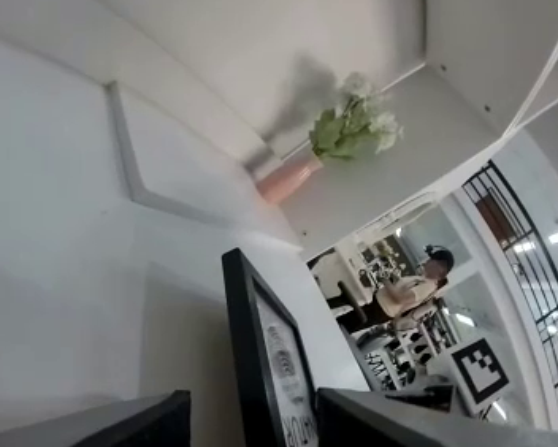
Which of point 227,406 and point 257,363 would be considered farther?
point 227,406

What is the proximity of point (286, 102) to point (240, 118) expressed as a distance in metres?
0.100

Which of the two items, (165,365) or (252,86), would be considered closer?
(165,365)

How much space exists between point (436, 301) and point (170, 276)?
2.255 meters

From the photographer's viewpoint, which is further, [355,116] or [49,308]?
[355,116]

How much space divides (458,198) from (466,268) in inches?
46.37

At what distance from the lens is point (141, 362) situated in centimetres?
10.2

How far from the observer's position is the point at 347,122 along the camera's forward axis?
0.411 metres

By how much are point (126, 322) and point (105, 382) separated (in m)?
0.037

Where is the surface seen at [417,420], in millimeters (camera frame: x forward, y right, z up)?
(52, 44, -56)

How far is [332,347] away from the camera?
0.359 meters

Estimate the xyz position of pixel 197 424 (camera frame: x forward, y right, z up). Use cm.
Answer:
(10.1, -4.6, -11.2)

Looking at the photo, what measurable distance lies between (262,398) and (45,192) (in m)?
0.173

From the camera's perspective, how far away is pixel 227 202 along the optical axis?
0.315 meters

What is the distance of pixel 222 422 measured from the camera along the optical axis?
0.114m

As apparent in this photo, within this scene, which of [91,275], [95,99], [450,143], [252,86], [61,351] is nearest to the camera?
[61,351]

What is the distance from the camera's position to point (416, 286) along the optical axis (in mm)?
1737

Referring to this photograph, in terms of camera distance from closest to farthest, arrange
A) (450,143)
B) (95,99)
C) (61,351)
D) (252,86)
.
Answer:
(61,351) < (95,99) < (252,86) < (450,143)

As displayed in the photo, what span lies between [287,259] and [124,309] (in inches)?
13.19

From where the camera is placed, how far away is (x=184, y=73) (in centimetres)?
30.6

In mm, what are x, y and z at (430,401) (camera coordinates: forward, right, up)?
(151, 134, -144)

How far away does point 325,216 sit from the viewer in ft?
1.733

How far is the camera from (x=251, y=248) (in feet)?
1.052
